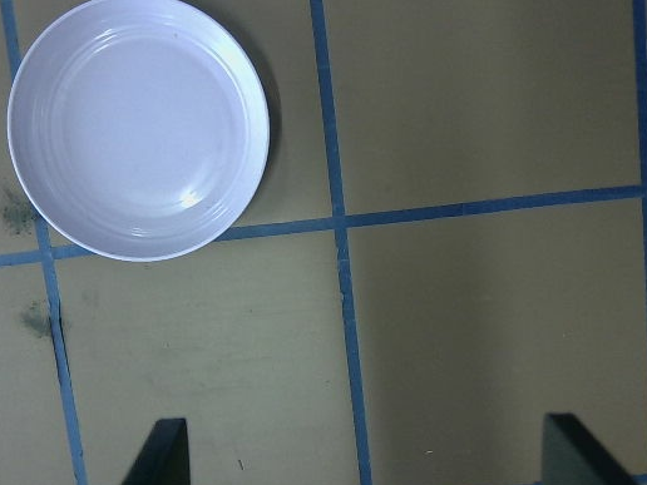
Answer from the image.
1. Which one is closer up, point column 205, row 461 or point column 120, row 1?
Point column 120, row 1
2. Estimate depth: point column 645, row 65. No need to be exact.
Around 44 centimeters
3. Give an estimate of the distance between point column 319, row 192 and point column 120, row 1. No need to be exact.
Around 21 centimeters
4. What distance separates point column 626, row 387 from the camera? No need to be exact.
Around 48 centimeters
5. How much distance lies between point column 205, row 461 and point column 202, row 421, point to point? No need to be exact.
Around 4 centimeters
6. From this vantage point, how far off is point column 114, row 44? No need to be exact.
Around 44 centimeters
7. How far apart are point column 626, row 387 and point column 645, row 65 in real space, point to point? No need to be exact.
Around 26 centimeters
